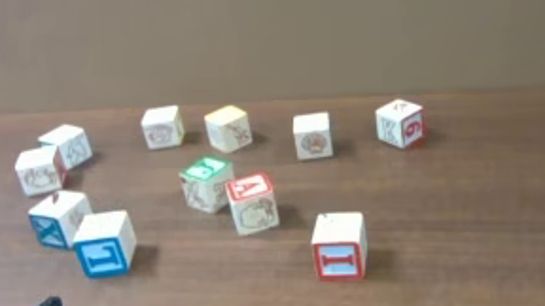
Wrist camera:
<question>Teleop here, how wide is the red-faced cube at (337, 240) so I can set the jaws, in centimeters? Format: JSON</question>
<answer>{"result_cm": 3.3}</answer>
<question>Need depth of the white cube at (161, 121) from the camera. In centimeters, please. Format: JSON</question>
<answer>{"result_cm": 56.6}</answer>
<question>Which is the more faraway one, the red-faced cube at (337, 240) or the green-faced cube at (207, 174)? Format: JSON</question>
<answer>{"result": "green-faced cube"}</answer>
